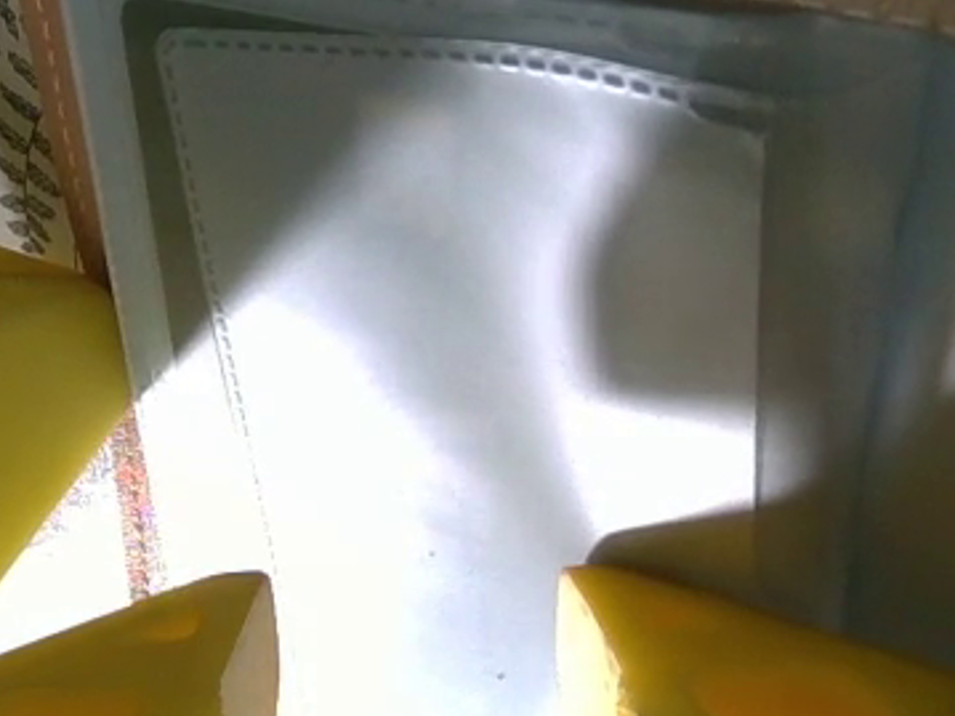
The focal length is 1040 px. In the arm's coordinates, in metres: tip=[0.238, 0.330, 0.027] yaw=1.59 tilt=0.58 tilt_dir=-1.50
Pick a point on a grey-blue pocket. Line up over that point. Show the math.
Grey-blue pocket: at (458, 304)
Going straight down, the gripper lands at: (472, 557)
Offset right in the picture ≈ 0.000 m
Offset up in the picture ≈ 0.028 m
Picture right, in the arm's axes = (cos(yaw), sin(yaw)) = (cos(1.59), sin(1.59)) = (-0.019, 1.000)
Picture up, in the arm's axes = (-sin(yaw), cos(yaw)) = (-1.000, -0.019)
Move = offset right · picture right + offset up · picture up = 0.000 · (-0.019, 1.000) + 0.028 · (-1.000, -0.019) = (-0.028, -0.001) m
New position = tip + move = (0.238, 0.330) + (-0.028, -0.001) = (0.210, 0.329) m
Distance to move = √((-0.028)² + (-0.001)²) = 0.028 m
Lined up to begin with (within 0.02 m)? 0.028 ≥ 0.02, so no
